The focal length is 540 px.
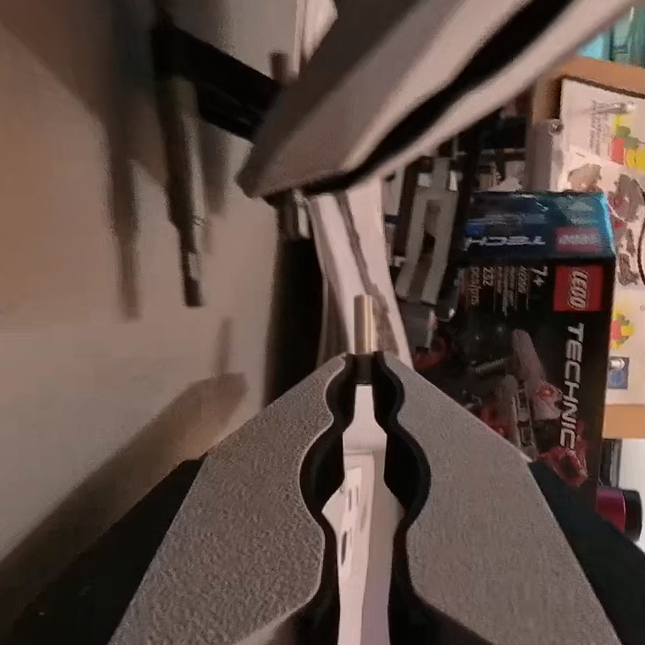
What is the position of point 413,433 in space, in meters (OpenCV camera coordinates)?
(0.017, 0.021, 0.098)

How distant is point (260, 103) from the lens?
0.132 metres

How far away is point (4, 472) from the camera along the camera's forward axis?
0.081 m

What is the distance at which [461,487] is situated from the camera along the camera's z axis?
8.4cm

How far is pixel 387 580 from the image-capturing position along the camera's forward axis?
346mm

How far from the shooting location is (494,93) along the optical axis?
0.137m

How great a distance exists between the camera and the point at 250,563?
0.072m

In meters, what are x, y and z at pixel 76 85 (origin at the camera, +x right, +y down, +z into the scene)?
(-0.040, -0.038, 0.101)

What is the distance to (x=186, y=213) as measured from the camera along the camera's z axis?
128mm

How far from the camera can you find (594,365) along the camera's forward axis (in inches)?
14.17

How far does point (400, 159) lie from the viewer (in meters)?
0.138
